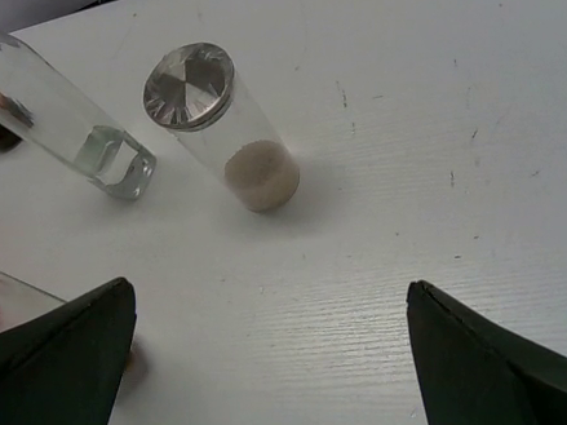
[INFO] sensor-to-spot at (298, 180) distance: 46.8 centimeters
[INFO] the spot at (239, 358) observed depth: 42.1 centimeters
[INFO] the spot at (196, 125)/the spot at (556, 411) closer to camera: The spot at (556, 411)
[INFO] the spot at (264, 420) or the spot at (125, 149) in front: The spot at (264, 420)
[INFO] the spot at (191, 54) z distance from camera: 35.8 centimeters
